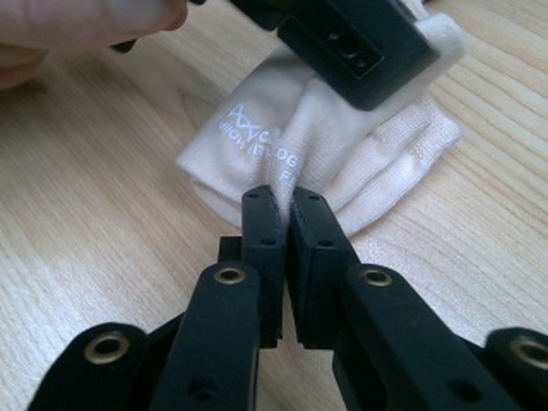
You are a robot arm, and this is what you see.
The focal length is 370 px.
A straight line from the small cream cloth located at (333, 144) to the point at (144, 77) would be 8.4 cm long.
The distance from the camera to the point at (144, 77) exceeds that to the point at (261, 216) by 5.9 cm.
A string stretched from the point at (261, 216) to the point at (264, 201) would measure 0.7 cm.
From the viewpoint of this photo, the point at (264, 201) is 8.8 cm away.
The straight-line distance between the point at (268, 74) and the point at (91, 110) is 7.3 cm.
The distance between the lens and the small cream cloth located at (333, 144) is 10.1 cm.
The point at (355, 389) sits 6.5 cm from the camera.
